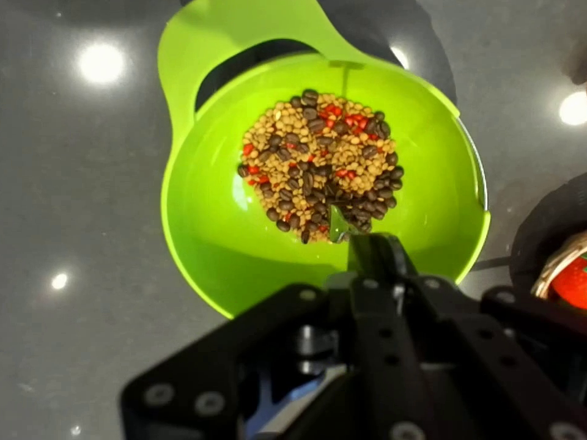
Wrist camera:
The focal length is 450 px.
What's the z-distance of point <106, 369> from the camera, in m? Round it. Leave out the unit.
0.45

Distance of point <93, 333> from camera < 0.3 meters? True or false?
false

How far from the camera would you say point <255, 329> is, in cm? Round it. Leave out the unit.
10

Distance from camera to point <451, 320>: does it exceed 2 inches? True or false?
true

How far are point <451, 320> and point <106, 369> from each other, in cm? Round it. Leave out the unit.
43

